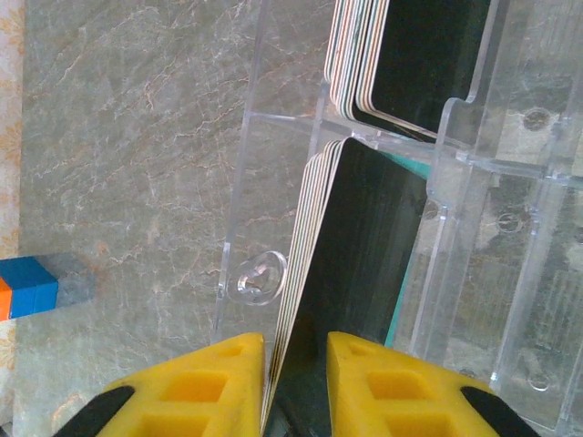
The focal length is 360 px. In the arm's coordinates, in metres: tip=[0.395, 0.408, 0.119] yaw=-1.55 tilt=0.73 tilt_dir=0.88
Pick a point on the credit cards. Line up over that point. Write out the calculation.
Credit cards: pixel (314, 273)
Where the gripper would land: (296, 349)
Offset right in the picture ≈ 0.008 m
Offset up in the picture ≈ 0.022 m
Picture right, in the arm's axes = (cos(yaw), sin(yaw)) = (cos(-1.55), sin(-1.55)) = (0.021, -1.000)
Picture up, in the arm's axes = (-sin(yaw), cos(yaw)) = (1.000, 0.021)
Move = offset right × picture right + offset up × picture up = 0.008 × (0.021, -1.000) + 0.022 × (1.000, 0.021) = (0.022, -0.008) m
Target = tip + move = (0.395, 0.408) + (0.022, -0.008) = (0.417, 0.400) m
Length of the move = √(0.022² + (-0.008)²) = 0.023 m
Already lined up (within 0.02 m)? 0.023 ≥ 0.02, so no
